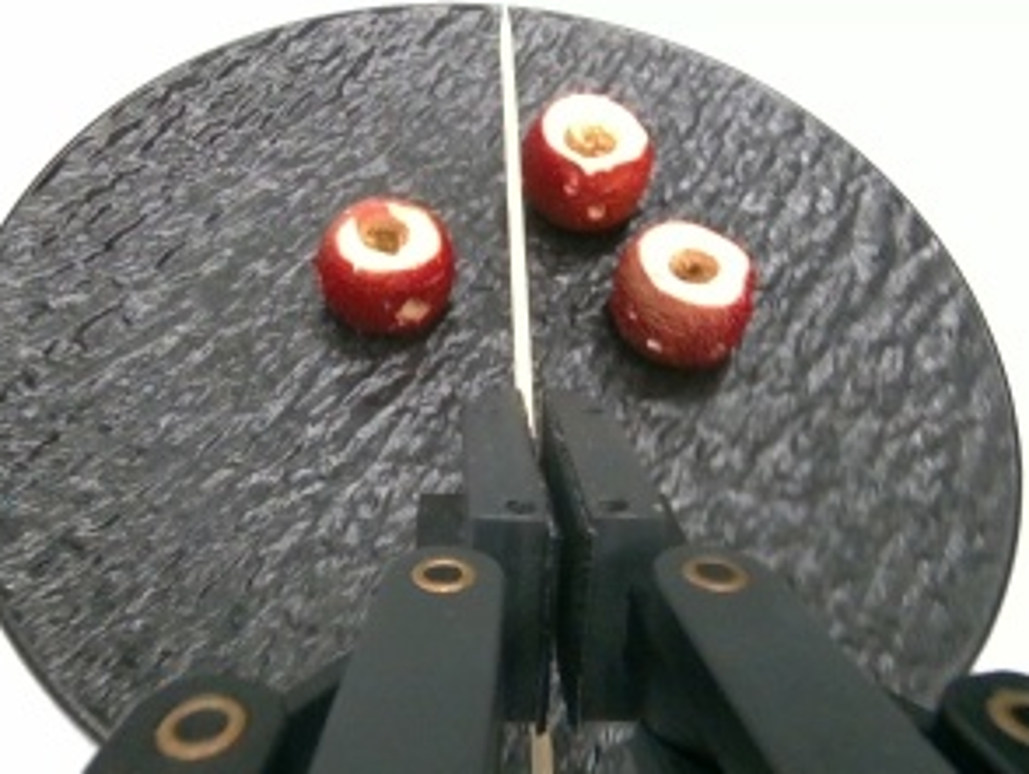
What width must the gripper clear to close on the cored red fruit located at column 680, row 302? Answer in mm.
Best guess: 27 millimetres.
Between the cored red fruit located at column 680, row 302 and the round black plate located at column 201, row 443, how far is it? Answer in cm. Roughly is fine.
That's roughly 10 centimetres.
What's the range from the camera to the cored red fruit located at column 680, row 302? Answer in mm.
I'd estimate 149 millimetres.
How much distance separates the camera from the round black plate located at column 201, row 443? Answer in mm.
It's 142 millimetres away.
